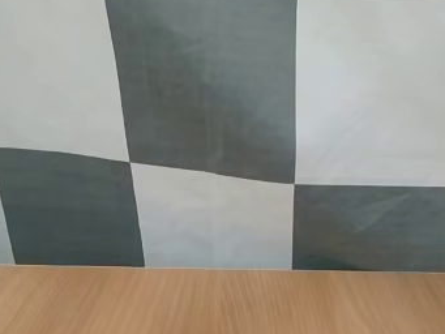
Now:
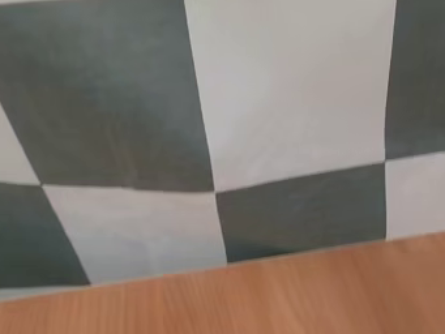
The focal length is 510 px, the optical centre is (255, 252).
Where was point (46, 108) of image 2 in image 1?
[154, 82]
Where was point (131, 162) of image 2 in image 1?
[219, 145]
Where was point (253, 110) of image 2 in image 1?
[344, 110]
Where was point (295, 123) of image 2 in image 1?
[382, 130]
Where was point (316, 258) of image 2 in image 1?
[386, 277]
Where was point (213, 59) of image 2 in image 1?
[314, 56]
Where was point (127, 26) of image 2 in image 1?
[244, 15]
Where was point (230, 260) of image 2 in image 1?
[295, 266]
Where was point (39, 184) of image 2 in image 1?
[128, 161]
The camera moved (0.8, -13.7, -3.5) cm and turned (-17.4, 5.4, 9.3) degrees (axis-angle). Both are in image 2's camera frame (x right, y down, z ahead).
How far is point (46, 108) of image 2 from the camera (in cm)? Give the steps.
Match in image 1: (154, 82)
Lens distortion: small
With the camera's turn undone = (154, 82) rotated by (17.4, -5.4, -9.3) degrees = (35, -96)
Shift in y = -96 - 108 = -204 px
Pixels from centre = -96 - 252 = -348 px
Depth = (focal length · move down - pixels from centre · move ahead) / shift = (510 · (-13.7) - (-348) · (-3.5)) / (-204) = (-6987 - 1218) / (-204) = -8205 / (-204) = 40.2 cm
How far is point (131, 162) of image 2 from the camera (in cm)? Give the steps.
Match in image 1: (219, 145)
Lens distortion: small
With the camera's turn undone = (219, 145) rotated by (17.4, -5.4, -9.3) degrees = (130, -23)
Shift in y = -23 - 162 = -185 px
Pixels from centre = -23 - 252 = -275 px
Depth = (focal length · move down - pixels from centre · move ahead) / shift = (510 · (-13.7) - (-275) · (-3.5)) / (-185) = (-6987 - 962.5) / (-185) = -7949.5 / (-185) = 43.0 cm
